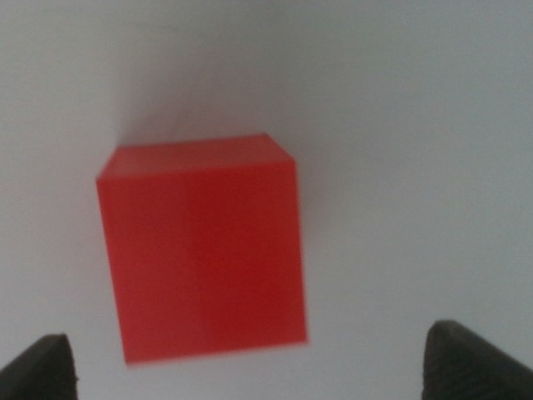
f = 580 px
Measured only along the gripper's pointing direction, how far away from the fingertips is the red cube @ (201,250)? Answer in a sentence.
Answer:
Moving straight along its axis, the tool tip reaches the level of the red cube @ (201,250) after 2.7 centimetres.
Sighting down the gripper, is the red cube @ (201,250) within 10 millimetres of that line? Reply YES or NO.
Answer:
NO.
